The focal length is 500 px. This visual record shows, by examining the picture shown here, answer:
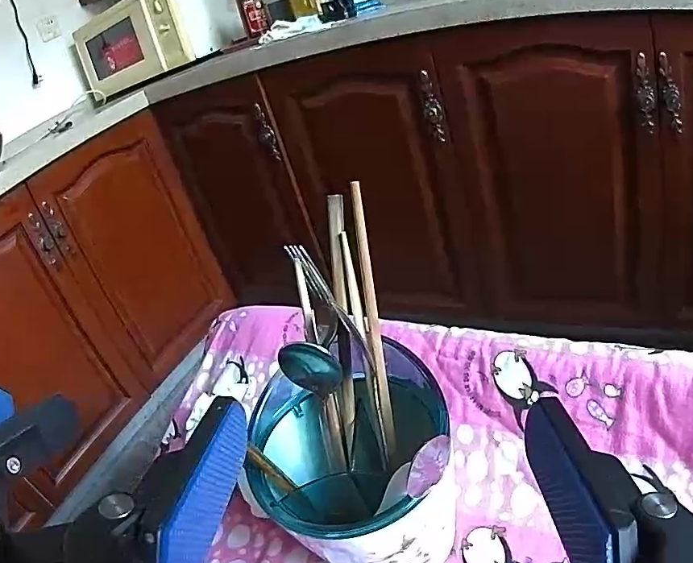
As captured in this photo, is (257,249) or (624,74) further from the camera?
(257,249)

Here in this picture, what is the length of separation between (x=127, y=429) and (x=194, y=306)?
0.413 m

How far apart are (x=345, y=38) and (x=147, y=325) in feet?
2.930

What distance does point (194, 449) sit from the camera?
0.104m

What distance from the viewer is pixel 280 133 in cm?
110.1

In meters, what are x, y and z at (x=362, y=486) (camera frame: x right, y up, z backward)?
(0.008, -0.125, -0.285)

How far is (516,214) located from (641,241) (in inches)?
10.31

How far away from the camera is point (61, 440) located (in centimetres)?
15.0

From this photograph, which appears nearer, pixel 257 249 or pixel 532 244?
pixel 532 244

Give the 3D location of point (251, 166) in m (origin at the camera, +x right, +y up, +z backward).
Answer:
(-0.236, 0.284, -1.196)

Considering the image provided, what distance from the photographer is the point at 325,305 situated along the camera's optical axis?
0.952 ft

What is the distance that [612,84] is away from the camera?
0.714 metres

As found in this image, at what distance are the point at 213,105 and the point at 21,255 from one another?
0.581 meters

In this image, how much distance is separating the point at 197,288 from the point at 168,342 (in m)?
0.186

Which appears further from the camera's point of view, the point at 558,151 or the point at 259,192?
the point at 259,192

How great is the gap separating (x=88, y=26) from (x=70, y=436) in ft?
5.556

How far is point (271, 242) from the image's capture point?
1.333 meters

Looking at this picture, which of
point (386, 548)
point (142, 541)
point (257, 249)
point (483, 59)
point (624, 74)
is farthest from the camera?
point (257, 249)

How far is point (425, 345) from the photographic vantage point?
1.357ft

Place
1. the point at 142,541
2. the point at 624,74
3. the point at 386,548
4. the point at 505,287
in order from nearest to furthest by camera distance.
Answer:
1. the point at 142,541
2. the point at 386,548
3. the point at 624,74
4. the point at 505,287

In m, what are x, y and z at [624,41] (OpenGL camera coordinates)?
(0.452, 0.398, -0.656)

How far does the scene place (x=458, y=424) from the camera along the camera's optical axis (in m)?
0.374

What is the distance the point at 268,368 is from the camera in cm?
47.2
